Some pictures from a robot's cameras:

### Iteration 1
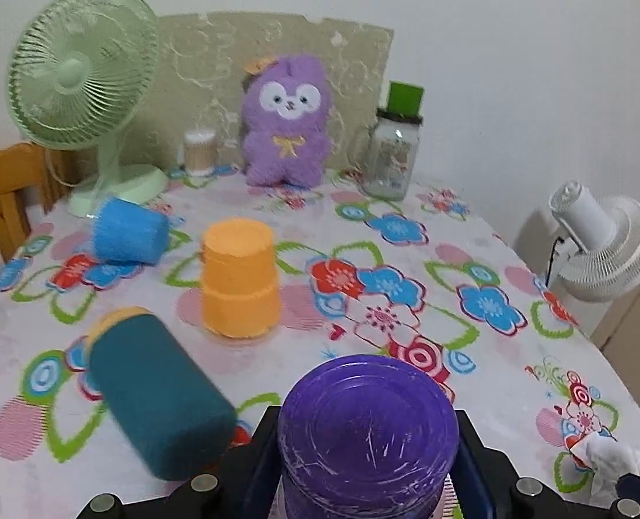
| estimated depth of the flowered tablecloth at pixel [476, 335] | 310 mm |
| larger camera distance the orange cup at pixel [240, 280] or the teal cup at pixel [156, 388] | The orange cup |
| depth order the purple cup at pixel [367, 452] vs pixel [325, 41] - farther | Pixel [325, 41] |
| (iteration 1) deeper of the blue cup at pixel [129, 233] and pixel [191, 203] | Pixel [191, 203] |

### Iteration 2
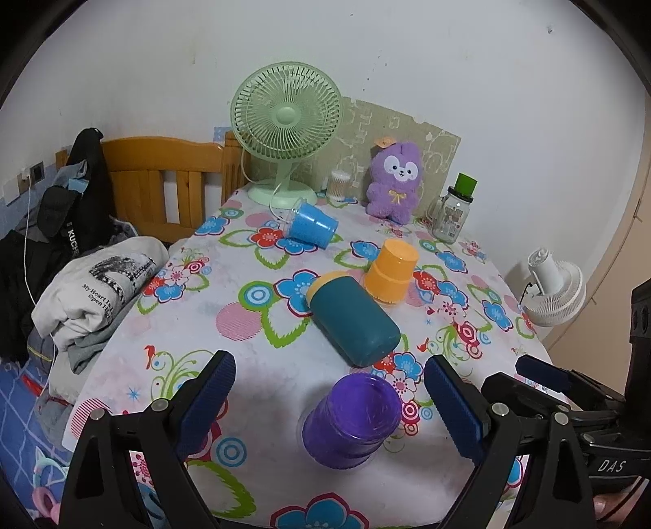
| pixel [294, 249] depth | 425 mm |
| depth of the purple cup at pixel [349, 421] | 141 mm |
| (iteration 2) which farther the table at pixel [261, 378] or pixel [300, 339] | Pixel [300, 339] |
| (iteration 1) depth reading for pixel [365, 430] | 89 mm |
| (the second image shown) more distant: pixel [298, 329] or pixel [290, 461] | Pixel [298, 329] |
